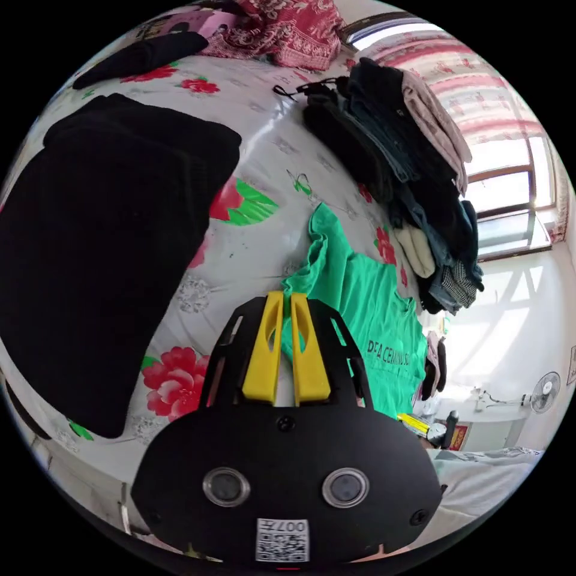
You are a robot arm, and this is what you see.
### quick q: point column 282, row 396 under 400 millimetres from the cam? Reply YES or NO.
YES.

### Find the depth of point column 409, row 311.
494 millimetres.

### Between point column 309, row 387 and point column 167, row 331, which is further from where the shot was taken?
Point column 167, row 331.

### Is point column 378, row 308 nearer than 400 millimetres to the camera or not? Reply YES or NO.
YES.

